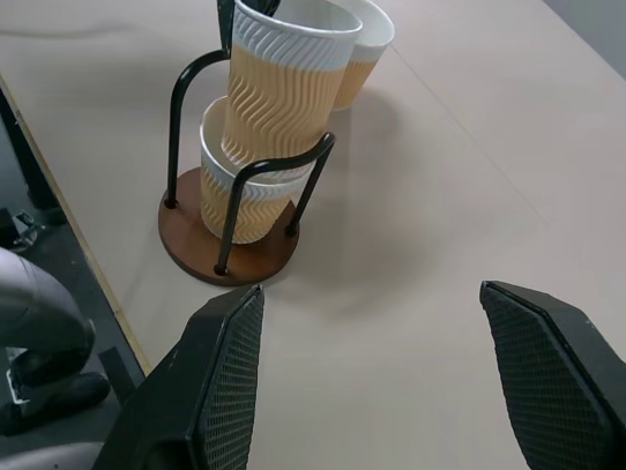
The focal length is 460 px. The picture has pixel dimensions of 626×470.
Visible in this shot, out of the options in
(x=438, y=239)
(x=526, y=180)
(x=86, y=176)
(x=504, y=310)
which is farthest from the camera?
(x=526, y=180)

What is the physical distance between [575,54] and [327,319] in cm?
68.8

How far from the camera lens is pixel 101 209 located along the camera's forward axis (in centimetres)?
33.6

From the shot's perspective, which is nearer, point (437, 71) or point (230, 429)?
point (230, 429)

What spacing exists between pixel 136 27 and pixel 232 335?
45.0 centimetres

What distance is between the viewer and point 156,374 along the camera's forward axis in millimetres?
68

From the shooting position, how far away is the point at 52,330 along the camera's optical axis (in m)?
0.560

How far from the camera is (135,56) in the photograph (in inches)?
16.58

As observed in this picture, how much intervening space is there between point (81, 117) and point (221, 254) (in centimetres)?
17.7

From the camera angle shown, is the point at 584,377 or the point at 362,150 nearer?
the point at 584,377

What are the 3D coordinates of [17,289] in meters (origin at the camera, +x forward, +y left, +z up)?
(0.460, 0.296, -0.055)

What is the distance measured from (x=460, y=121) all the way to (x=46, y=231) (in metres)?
0.945

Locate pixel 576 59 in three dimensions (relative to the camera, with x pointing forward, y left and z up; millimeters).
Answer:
(737, -433, 288)

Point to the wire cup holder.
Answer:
(228, 261)

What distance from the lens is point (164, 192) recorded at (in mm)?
359

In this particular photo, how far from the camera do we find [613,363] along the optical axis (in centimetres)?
6.6

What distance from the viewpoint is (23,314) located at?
48.7cm

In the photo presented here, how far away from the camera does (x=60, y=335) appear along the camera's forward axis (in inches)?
23.17

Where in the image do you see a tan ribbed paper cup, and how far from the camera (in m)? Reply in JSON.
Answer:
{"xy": [284, 94], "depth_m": 0.227}
